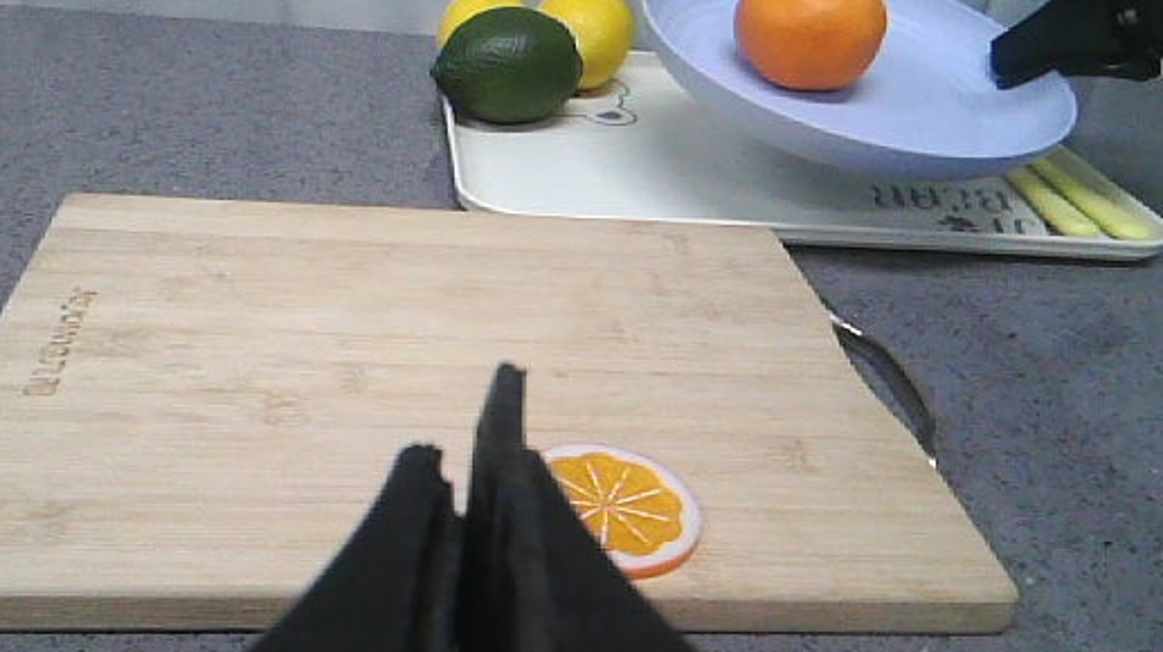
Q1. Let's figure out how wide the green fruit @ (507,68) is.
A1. 8.6 cm

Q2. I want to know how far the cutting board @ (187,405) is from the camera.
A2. 37.2 cm

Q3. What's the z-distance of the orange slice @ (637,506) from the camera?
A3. 34.1 cm

